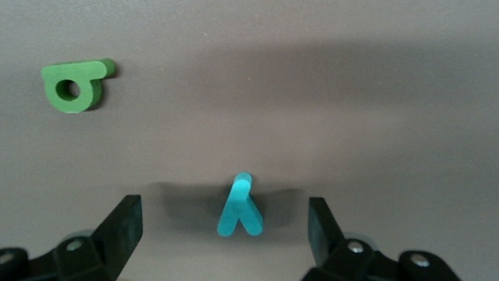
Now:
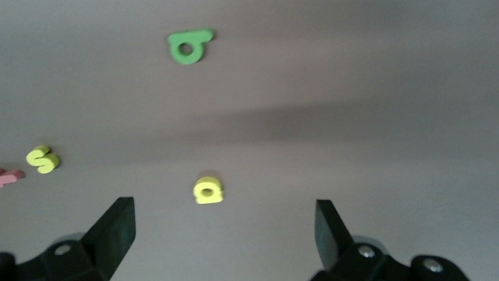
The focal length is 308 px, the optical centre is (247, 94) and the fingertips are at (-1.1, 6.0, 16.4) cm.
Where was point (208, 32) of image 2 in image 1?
[101, 64]
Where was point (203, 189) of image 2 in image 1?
out of view
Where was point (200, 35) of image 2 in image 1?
[89, 68]
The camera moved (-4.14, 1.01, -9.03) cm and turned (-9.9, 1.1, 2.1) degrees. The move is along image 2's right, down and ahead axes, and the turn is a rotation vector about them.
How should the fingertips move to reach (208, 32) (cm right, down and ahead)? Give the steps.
Same point in image 1: (101, 64)
Lens distortion: small
Corrected for the turn = (101, 64) rotated by (9.9, -1.1, -2.1) degrees = (87, 14)
Shift in x = 87 - 208 = -121 px
Pixels from centre = 87 - 247 = -160 px
Depth = (focal length * move right - pixels from centre * move ahead) / shift = (308 * (-4.14) - (-160) * (-9.03)) / (-121) = (-1275.12 - 1444.8) / (-121) = -2719.92 / (-121) = 22.5 cm
Right of the camera = (x - centre x) * depth / focal length = (208 - 247) * 22.5 / 308 = -2.8 cm
Down from the camera = (y - centre y) * depth / focal length = (32 - 94) * 22.5 / 308 = -4.5 cm
From the fingertips = (right, down, depth) - fingertips = (-2.8, -4.5, 22.5) - (-1.1, 6.0, 16.4) = (-1.7, -10.5, 6.1) cm
Would closing now pinch that exact spot? no
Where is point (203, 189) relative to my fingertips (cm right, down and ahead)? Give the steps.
Same point in image 1: out of view, so can't triangulate
Estimated depth: about 28.8 cm
Right of the camera = (x - centre x) * depth / focal length = (203 - 247) * 28.8 / 308 = -4.1 cm
Down from the camera = (y - centre y) * depth / focal length = (189 - 94) * 28.8 / 308 = 8.9 cm
From the fingertips = (right, down, depth) - fingertips = (-4.1, 8.9, 28.8) - (-1.1, 6.0, 16.4) = (-3.0, 2.9, 12.4) cm
Would closing now pinch that exact spot? no
